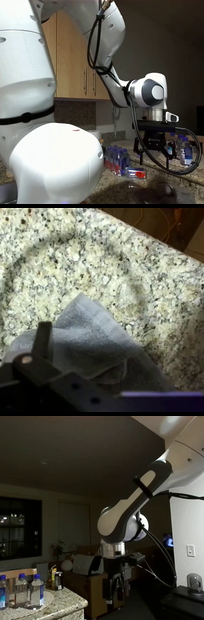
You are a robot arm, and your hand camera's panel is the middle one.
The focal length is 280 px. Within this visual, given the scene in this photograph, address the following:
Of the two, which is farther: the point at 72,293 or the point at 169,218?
the point at 169,218

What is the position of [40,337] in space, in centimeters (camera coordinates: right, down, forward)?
(-3.0, 1.3, 13.5)

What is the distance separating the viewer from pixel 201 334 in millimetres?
481

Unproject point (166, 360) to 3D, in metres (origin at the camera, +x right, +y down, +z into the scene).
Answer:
(0.107, 0.084, 0.488)

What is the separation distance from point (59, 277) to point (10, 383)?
1.100ft

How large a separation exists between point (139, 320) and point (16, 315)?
7.74 inches

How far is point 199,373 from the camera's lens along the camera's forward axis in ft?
1.638

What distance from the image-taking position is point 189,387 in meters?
0.504

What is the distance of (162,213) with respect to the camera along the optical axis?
129.4cm

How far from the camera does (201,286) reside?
0.460 metres

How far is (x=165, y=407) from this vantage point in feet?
0.306

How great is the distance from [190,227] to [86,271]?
1.039 m

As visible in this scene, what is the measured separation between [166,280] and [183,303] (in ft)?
0.155

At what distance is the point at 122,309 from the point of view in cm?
46.1

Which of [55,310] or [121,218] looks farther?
[121,218]

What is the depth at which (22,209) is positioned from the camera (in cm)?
39.1

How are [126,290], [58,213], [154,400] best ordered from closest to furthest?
[154,400] → [58,213] → [126,290]

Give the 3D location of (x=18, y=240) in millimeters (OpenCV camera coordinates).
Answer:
(-122, -101, 404)

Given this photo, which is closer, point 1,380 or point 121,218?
point 1,380

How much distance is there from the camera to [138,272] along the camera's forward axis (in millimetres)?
447

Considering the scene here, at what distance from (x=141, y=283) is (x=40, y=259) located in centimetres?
16.1

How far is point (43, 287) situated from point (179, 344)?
0.241 metres

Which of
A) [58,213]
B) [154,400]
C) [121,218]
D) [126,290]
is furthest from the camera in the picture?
[121,218]
